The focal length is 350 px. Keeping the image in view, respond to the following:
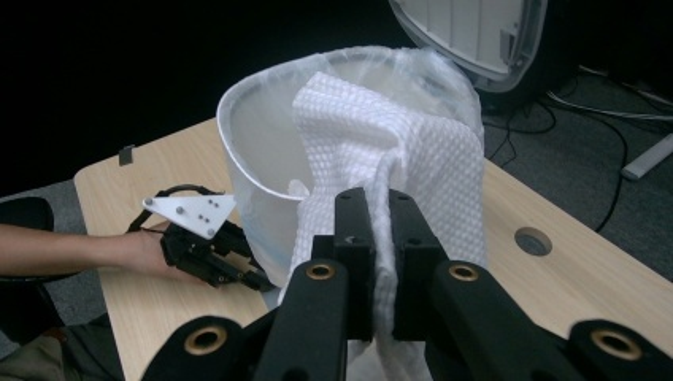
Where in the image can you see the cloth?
[381,126]

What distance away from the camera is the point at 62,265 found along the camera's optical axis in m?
0.392

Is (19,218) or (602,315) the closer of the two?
(602,315)

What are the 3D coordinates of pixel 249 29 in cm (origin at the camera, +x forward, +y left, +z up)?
(128.1, 31.7, 60.6)

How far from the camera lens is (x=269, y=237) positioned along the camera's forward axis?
27.9 cm

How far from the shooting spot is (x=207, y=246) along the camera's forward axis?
386mm

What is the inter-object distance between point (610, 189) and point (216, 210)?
1.699 meters

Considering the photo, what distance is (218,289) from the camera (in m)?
0.441

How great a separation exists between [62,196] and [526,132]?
83.54 inches

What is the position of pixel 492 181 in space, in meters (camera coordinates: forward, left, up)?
(0.557, -0.256, 0.016)

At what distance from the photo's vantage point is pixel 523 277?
0.444m

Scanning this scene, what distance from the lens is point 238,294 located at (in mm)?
436

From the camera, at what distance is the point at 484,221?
50.5 cm

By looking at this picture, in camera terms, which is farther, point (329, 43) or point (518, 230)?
point (329, 43)

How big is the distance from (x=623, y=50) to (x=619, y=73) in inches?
5.10

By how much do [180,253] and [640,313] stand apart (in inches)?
21.19

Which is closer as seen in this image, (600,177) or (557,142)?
(600,177)

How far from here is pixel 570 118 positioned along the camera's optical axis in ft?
5.859
